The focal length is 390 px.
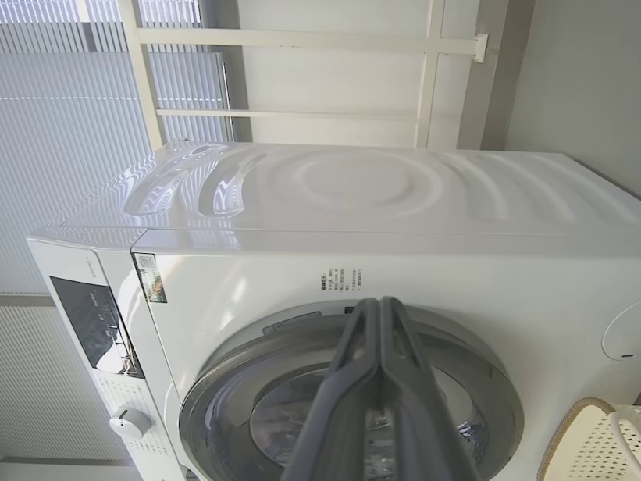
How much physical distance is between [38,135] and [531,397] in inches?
58.19

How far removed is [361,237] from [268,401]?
9.91 inches

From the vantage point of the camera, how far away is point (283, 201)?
0.50 metres

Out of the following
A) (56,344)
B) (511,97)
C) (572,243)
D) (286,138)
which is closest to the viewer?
(572,243)

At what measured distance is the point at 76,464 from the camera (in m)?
1.99

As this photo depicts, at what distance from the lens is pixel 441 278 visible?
0.40 m

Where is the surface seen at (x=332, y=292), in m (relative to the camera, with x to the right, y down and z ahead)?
(0.015, 0.058, 0.420)

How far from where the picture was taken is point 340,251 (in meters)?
0.40

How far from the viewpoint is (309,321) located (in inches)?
16.12

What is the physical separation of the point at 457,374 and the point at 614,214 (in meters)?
0.30

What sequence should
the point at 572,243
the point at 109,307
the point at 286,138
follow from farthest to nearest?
the point at 286,138, the point at 109,307, the point at 572,243

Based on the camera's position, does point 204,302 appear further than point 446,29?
No

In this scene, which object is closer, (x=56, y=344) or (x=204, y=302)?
(x=204, y=302)

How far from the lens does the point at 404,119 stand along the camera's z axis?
1.07 meters

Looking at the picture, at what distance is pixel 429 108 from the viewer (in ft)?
3.35

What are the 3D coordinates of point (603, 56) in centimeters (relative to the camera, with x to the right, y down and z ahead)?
(48.5, -31.8, 58.9)

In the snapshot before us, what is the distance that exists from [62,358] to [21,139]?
35.90 inches

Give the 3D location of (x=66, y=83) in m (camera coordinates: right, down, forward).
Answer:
(-0.725, -0.450, 1.167)

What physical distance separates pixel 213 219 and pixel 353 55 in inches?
30.32

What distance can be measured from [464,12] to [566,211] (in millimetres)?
798

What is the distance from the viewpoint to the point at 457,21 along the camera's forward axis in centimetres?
100.7

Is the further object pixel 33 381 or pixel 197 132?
pixel 33 381

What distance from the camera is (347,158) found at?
2.077ft
